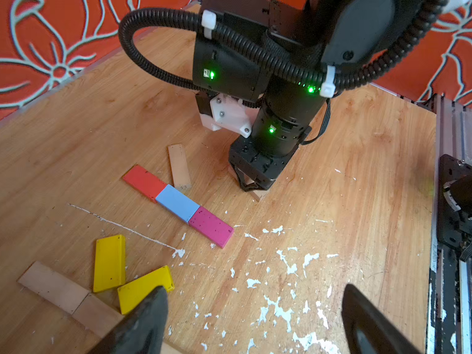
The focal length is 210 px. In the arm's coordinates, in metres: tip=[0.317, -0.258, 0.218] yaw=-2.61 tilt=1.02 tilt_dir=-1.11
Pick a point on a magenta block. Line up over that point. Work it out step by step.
Magenta block: at (210, 227)
Going straight down, the gripper lands at: (237, 306)
Gap right in the picture ≈ -0.041 m
Gap up in the picture ≈ 0.090 m
Picture right, in the arm's axes = (cos(yaw), sin(yaw)) = (cos(-2.61), sin(-2.61)) = (-0.862, -0.507)
Picture up, in the arm's axes = (-sin(yaw), cos(yaw)) = (0.507, -0.862)
Move = gap right * picture right + gap up * picture up = -0.041 * (-0.862, -0.507) + 0.090 * (0.507, -0.862) = (0.081, -0.057) m
Target = tip + move = (0.317, -0.258) + (0.081, -0.057) = (0.398, -0.315) m
Length of the move = sqrt(0.081^2 + (-0.057)^2) = 0.099 m
Lined up before moving (within 0.02 m)? 0.099 >= 0.02, so no
